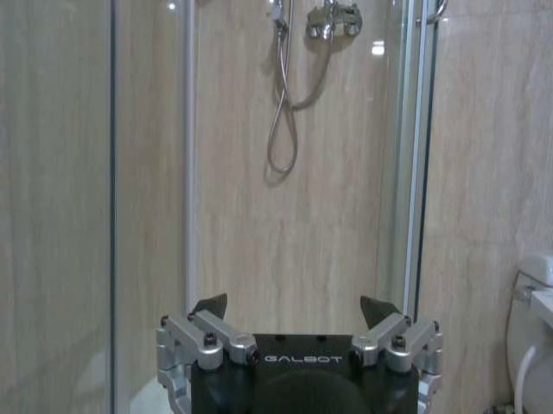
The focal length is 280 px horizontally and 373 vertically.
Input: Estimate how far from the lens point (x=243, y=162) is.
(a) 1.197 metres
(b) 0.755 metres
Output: a
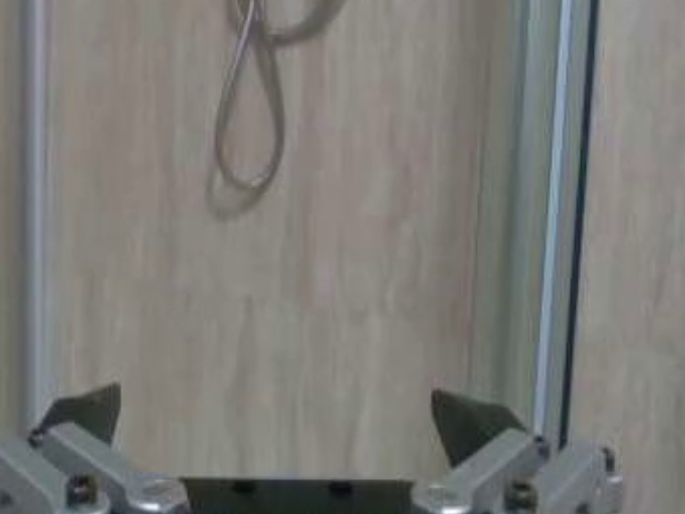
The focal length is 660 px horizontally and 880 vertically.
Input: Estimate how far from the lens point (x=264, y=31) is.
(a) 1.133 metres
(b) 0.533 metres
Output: a
